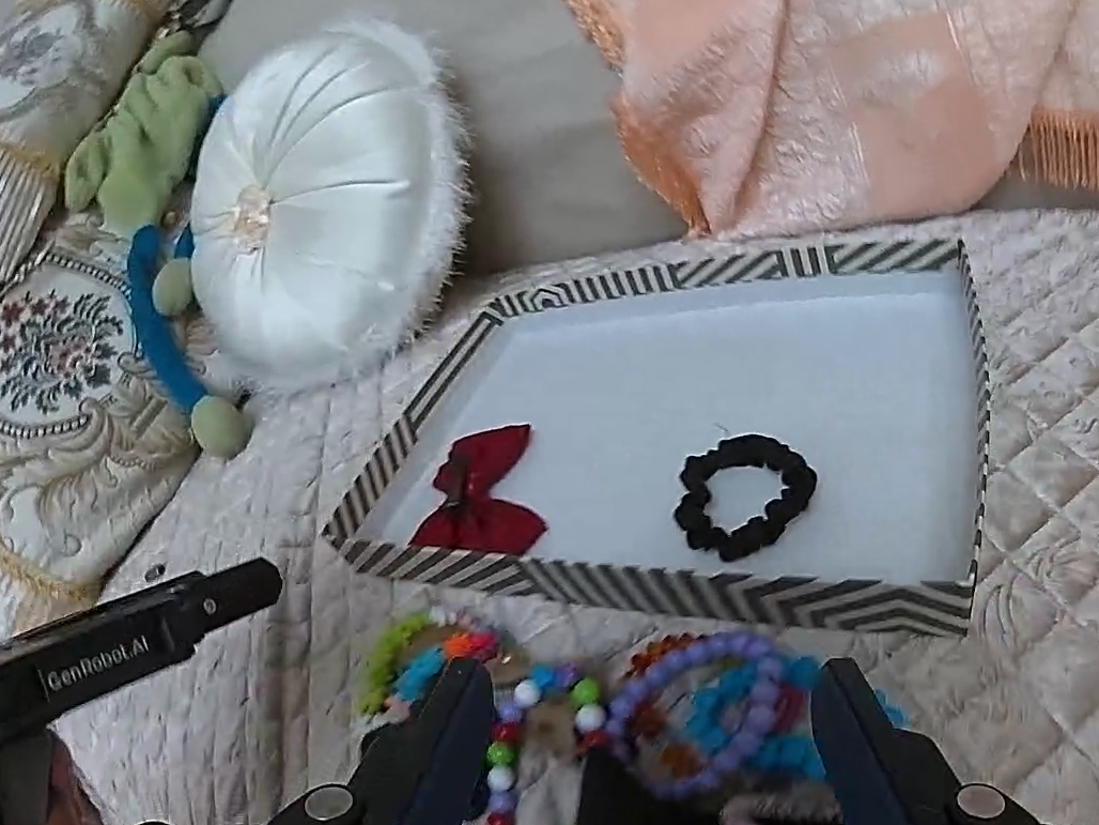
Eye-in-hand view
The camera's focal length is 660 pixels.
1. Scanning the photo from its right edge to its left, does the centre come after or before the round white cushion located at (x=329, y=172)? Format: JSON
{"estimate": "before"}
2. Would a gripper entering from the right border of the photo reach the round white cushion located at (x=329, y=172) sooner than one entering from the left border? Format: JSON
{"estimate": "no"}
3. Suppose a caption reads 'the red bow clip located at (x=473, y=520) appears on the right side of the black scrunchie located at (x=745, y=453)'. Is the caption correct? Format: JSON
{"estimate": "no"}
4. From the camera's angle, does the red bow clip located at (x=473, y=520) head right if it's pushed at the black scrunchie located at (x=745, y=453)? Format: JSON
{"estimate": "yes"}
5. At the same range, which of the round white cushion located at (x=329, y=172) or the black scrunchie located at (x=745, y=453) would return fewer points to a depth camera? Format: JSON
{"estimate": "the black scrunchie"}
